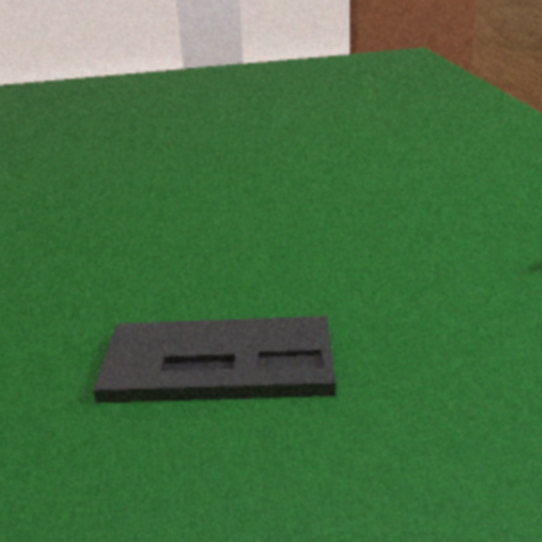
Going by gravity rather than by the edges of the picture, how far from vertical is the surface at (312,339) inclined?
90°
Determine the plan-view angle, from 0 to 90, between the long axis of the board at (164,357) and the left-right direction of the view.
0°
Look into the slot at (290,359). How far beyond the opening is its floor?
0.4 cm
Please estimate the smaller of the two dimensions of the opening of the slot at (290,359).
1.9 cm
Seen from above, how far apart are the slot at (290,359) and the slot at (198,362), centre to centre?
5.5 cm
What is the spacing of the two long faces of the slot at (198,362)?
1.6 cm
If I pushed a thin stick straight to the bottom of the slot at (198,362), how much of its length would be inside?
0.5 cm
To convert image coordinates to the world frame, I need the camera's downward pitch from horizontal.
27°
